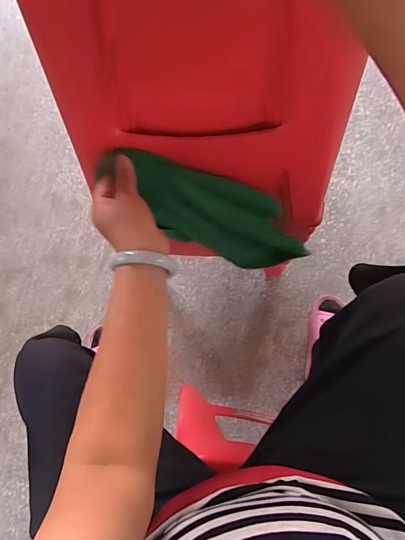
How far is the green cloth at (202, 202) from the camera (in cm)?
52.1
